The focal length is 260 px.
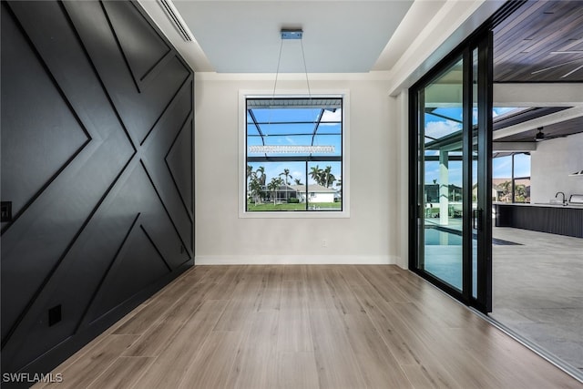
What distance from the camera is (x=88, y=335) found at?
2.15 metres

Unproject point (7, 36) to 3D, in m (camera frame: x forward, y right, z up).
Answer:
(1.52, -1.67, 0.93)

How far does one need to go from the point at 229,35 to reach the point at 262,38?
0.43 m

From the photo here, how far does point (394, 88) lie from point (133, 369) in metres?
4.82

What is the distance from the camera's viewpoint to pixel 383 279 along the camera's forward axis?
12.4 feet

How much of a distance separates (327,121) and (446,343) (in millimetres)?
3907

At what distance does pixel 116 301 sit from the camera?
2.49 metres

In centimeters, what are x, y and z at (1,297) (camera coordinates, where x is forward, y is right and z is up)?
(148, -166, -59)

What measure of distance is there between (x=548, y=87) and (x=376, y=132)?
363cm

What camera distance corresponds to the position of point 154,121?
3238 millimetres

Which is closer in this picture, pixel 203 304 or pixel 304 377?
pixel 304 377

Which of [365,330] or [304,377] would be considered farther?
[365,330]

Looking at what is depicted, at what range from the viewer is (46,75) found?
178 centimetres

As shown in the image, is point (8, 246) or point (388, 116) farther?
point (388, 116)

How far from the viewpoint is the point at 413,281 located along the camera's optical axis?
12.0 ft

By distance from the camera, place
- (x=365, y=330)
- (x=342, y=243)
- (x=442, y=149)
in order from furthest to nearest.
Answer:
(x=342, y=243)
(x=442, y=149)
(x=365, y=330)

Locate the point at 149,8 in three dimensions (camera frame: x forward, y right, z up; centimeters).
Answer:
(303, -166, 217)

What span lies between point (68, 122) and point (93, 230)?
870mm

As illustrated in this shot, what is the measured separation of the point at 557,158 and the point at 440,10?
982 centimetres

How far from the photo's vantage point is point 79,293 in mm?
2055

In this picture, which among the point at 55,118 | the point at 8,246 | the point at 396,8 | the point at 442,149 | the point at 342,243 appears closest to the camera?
the point at 8,246

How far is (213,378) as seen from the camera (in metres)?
1.72

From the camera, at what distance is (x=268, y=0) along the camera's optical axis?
2.77m
